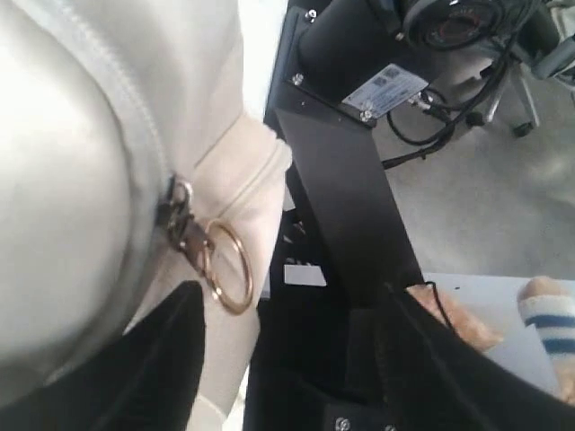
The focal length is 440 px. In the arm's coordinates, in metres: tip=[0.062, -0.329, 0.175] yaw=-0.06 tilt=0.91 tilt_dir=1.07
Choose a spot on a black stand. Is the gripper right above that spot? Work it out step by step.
Black stand: pixel (346, 189)
Spot straight below the gripper: (220, 335)
Offset right in the image ≈ 0.153 m
Offset up in the image ≈ 0.145 m
Image right, in the arm's axes = (cos(yaw), sin(yaw)) = (cos(-0.06), sin(-0.06)) = (0.998, -0.060)
Image up, in the arm's axes = (-sin(yaw), cos(yaw)) = (0.060, 0.998)
Move = offset right * image right + offset up * image up = 0.153 * (0.998, -0.060) + 0.145 * (0.060, 0.998) = (0.161, 0.136) m
Goal = tip + move = (0.062, -0.329) + (0.161, 0.136) = (0.223, -0.193) m
Distance to move = sqrt(0.161^2 + 0.136^2) = 0.211 m
Lined up (within 0.02 m)? 0.211 >= 0.02, so no
